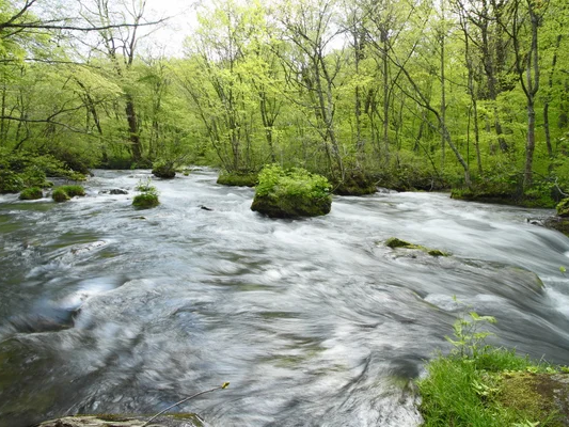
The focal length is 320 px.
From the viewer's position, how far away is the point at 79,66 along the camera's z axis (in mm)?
5752

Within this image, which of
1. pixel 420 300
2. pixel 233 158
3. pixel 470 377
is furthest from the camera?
pixel 233 158

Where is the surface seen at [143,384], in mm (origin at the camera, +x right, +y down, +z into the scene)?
(-1089, 1329, 2535)

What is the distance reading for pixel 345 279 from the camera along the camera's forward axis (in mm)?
4886

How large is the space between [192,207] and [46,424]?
29.6 feet

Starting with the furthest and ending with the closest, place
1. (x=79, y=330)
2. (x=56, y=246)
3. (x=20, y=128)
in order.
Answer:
(x=20, y=128), (x=56, y=246), (x=79, y=330)

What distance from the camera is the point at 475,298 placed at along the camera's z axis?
4301 mm

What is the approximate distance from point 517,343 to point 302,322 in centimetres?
221

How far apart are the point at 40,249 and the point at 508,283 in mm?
7903

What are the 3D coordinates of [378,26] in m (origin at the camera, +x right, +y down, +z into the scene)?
(4.09, -8.13, 13.75)

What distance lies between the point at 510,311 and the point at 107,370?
4489mm

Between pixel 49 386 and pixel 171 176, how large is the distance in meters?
17.4

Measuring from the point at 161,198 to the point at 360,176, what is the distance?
8.66 meters

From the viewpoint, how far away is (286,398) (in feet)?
7.63

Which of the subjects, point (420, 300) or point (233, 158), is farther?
point (233, 158)

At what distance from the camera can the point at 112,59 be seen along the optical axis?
20252 mm

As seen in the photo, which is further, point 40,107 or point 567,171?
point 40,107

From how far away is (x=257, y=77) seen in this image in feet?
47.7

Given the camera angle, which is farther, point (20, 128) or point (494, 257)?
point (20, 128)

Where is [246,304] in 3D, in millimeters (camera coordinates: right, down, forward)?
(-475, 1142, 4036)

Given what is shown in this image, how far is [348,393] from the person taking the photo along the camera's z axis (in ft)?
7.55

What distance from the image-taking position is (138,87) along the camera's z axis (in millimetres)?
19005

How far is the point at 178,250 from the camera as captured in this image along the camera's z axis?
6141 millimetres
